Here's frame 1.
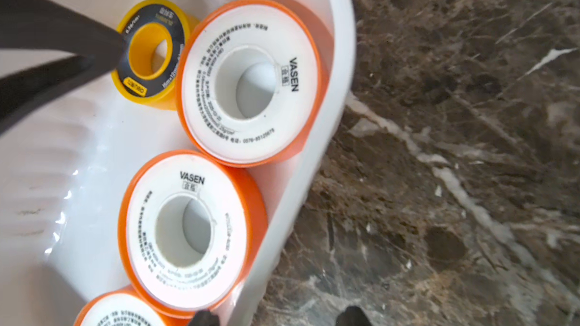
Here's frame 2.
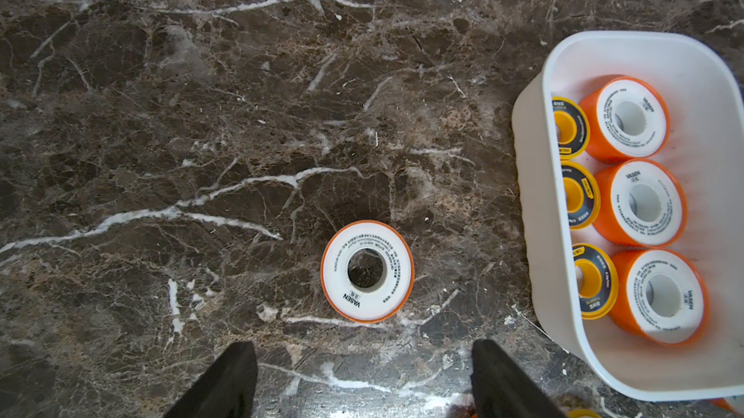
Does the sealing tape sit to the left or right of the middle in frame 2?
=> Right
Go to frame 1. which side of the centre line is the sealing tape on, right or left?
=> Left
